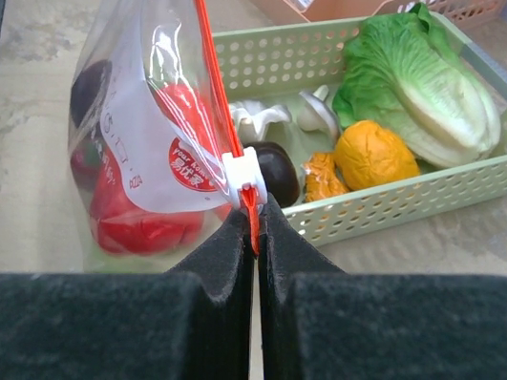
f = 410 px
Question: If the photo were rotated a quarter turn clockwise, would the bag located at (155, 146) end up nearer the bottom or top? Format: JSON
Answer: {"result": "top"}

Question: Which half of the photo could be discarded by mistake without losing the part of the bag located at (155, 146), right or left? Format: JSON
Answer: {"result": "right"}

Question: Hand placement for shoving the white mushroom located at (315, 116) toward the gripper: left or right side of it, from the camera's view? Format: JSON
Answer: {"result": "right"}

